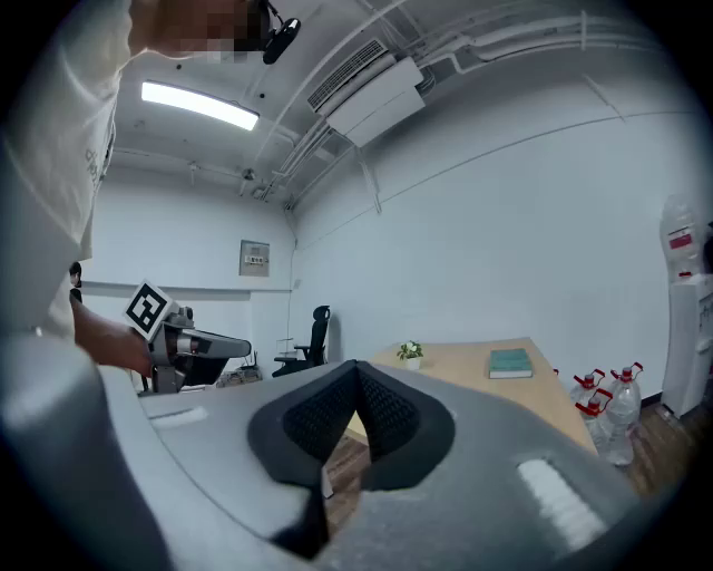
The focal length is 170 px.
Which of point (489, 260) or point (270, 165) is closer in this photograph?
point (489, 260)

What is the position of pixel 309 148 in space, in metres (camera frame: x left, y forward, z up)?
(0.575, 1.732, 1.638)

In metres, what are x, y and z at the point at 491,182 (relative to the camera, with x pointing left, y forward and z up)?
(-0.995, 0.937, 0.731)

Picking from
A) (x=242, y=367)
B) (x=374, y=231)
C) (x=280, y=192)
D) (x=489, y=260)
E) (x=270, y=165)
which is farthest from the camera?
(x=280, y=192)

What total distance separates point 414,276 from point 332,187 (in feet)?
5.585

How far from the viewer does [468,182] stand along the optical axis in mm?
1054

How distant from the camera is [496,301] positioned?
935mm

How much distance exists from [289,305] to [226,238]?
4.446 feet

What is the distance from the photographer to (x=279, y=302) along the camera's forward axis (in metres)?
2.447

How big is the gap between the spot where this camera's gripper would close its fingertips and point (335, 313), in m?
1.920

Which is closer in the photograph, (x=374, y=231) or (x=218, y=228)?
(x=374, y=231)

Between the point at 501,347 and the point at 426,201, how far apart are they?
121.1 centimetres

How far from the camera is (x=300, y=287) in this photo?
256.3cm

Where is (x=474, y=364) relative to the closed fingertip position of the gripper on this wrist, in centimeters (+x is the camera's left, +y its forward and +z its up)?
(-56.0, 54.8, -33.1)

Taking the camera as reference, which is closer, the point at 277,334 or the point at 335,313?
the point at 335,313

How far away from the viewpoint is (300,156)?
180.4 centimetres

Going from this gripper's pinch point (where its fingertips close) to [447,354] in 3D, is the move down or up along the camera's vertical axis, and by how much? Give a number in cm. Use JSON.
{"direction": "down", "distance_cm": 36.8}

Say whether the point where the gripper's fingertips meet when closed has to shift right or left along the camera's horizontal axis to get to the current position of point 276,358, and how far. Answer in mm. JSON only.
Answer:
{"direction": "left", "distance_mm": 788}

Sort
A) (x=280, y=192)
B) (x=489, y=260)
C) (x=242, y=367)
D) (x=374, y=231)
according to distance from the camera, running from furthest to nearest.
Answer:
(x=280, y=192)
(x=242, y=367)
(x=374, y=231)
(x=489, y=260)

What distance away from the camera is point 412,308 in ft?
4.440

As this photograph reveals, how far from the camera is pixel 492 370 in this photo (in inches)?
19.05

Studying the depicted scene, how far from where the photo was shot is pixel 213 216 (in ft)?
6.150

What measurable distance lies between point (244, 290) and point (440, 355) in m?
2.451

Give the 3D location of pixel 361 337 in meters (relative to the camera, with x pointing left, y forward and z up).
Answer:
(-0.057, 1.708, -0.573)

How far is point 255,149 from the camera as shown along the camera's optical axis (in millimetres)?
1652

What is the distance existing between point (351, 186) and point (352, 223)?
1.646 feet

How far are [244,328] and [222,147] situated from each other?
7.909ft
